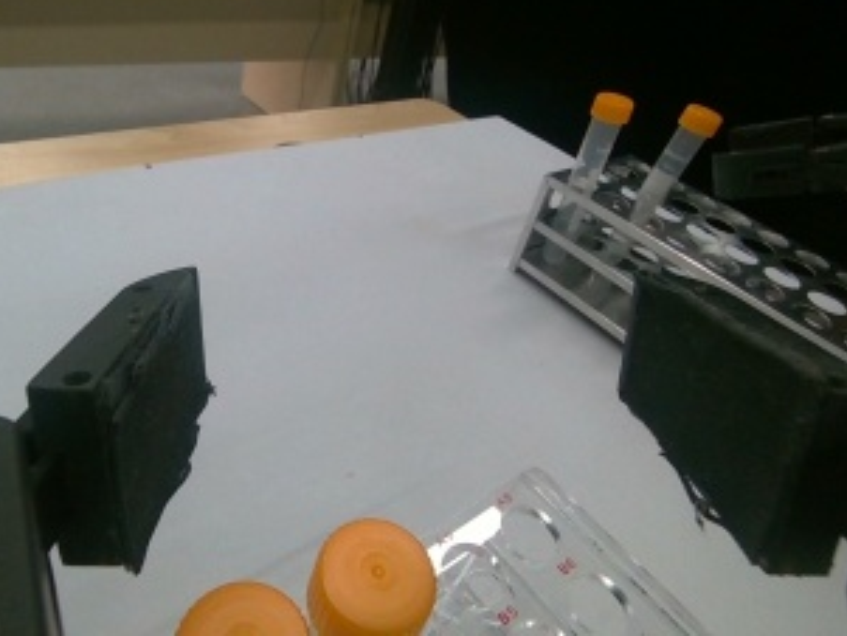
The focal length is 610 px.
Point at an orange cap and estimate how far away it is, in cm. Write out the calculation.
Location: (370, 595)
Opposite edges: (313, 576), (431, 576)
Size in the image = 431 - 313 = 118 px
True size ≈ 2.0 cm
Distance = focal length · true size / size in the image = 610 · 2.0 / 118 = 10.3 cm
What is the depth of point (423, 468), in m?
0.274
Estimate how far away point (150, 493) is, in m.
0.077
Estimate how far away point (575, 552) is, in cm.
17.0
